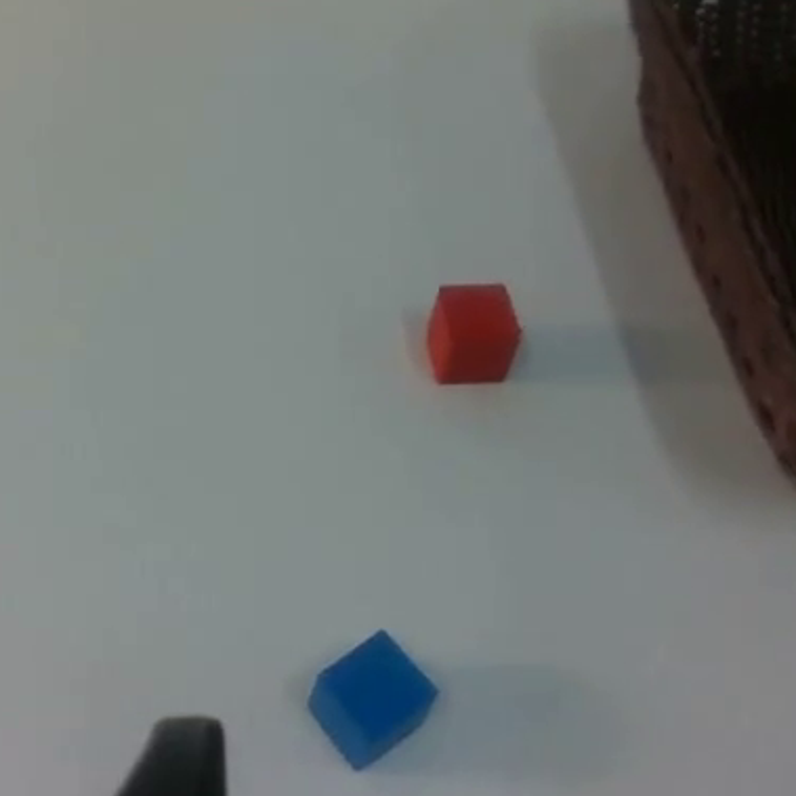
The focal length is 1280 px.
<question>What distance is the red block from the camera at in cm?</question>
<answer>50.6</answer>
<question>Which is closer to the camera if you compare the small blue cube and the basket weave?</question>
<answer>small blue cube</answer>
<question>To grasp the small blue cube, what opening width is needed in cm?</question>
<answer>3.7</answer>
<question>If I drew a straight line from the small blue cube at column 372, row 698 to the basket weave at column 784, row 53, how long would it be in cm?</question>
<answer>41.2</answer>
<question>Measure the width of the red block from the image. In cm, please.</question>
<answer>3.7</answer>
